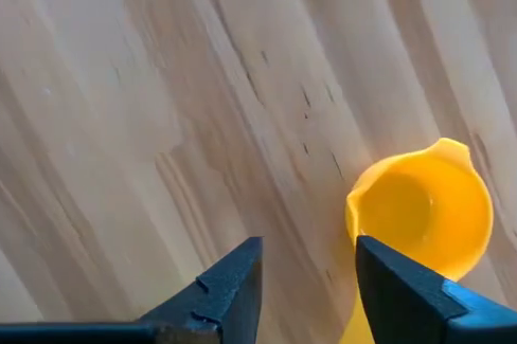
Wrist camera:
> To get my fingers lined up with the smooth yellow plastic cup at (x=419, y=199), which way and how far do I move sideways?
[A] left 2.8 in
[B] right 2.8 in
[B] right 2.8 in
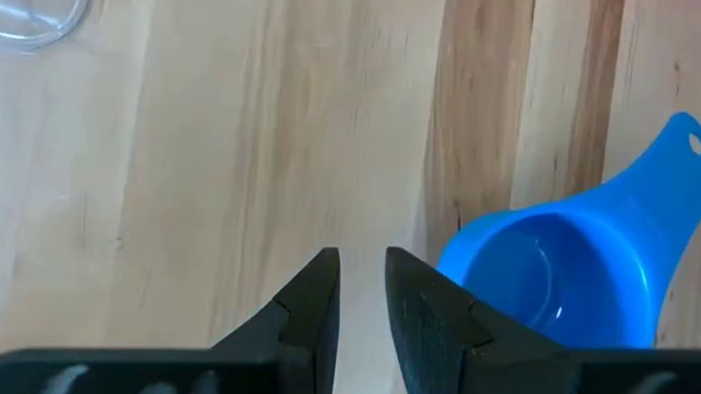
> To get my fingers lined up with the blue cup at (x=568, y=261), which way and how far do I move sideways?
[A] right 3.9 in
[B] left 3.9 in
[A] right 3.9 in
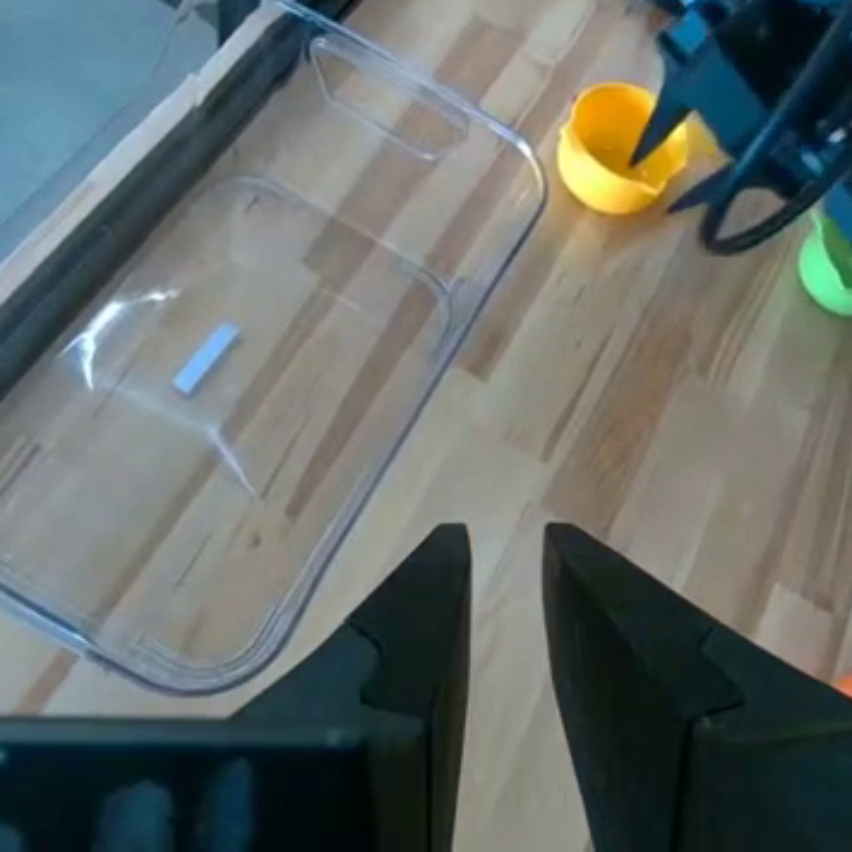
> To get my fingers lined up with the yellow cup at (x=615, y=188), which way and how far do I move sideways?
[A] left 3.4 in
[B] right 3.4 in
[B] right 3.4 in
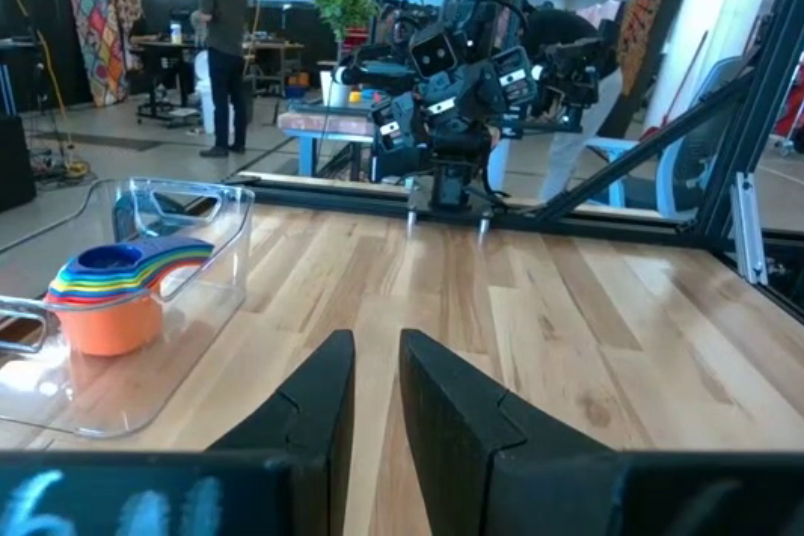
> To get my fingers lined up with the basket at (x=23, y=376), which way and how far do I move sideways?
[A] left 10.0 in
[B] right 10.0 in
[A] left 10.0 in
